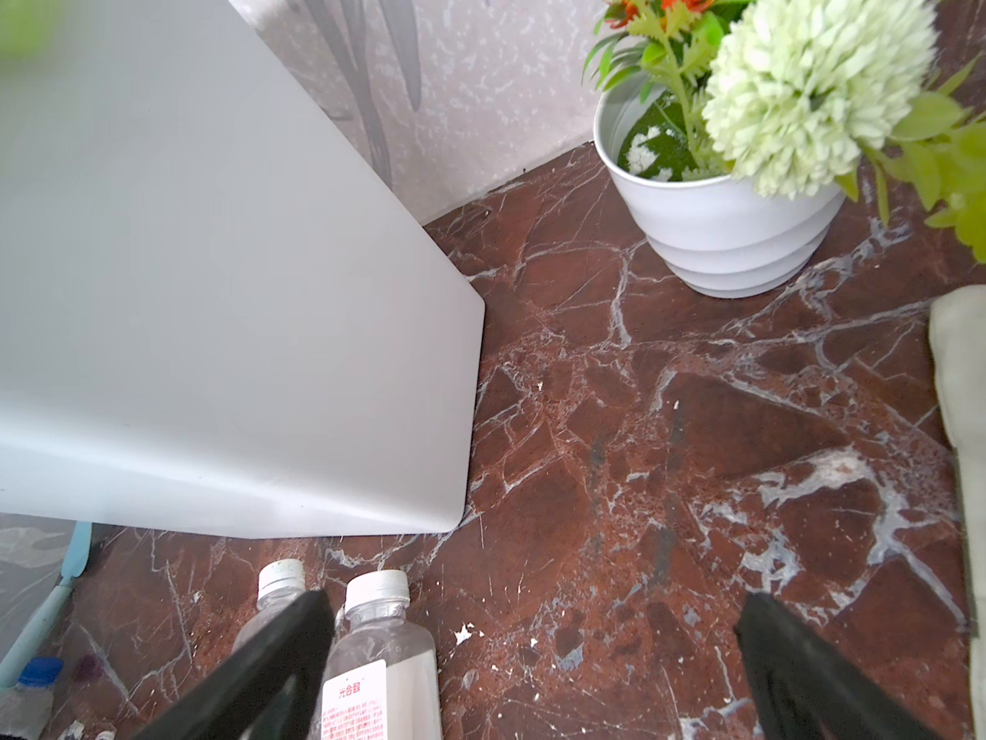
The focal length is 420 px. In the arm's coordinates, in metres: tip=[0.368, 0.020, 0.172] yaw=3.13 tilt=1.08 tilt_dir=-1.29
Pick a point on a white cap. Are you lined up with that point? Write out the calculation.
White cap: at (386, 584)
Spot straight below the gripper: (672, 625)
Gap right in the image ≈ -0.172 m
Gap up in the image ≈ 0.025 m
Image right, in the arm's axes = (cos(yaw), sin(yaw)) = (cos(3.13), sin(3.13)) = (-1.000, 0.012)
Image up, in the arm's axes = (-sin(yaw), cos(yaw)) = (-0.012, -1.000)
Move = gap right · image right + gap up · image up = -0.172 · (-1.000, 0.012) + 0.025 · (-0.012, -1.000) = (0.172, -0.027) m
Target = tip + move = (0.368, 0.020) + (0.172, -0.027) = (0.540, -0.007) m
Length of the move = √(0.172² + (-0.027)²) = 0.174 m
Lined up (within 0.02 m)? 0.174 ≥ 0.02, so no
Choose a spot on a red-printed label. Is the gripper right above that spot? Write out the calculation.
Red-printed label: at (354, 692)
Spot straight below the gripper: (672, 625)
Gap right in the image ≈ -0.174 m
Gap up in the image ≈ -0.028 m
Image right, in the arm's axes = (cos(yaw), sin(yaw)) = (cos(3.13), sin(3.13)) = (-1.000, 0.012)
Image up, in the arm's axes = (-sin(yaw), cos(yaw)) = (-0.012, -1.000)
Move = gap right · image right + gap up · image up = -0.174 · (-1.000, 0.012) + (-0.028) · (-0.012, -1.000) = (0.174, 0.026) m
Target = tip + move = (0.368, 0.020) + (0.174, 0.026) = (0.542, 0.046) m
Length of the move = √(0.174² + 0.026²) = 0.176 m
Lined up (within 0.02 m)? 0.176 ≥ 0.02, so no
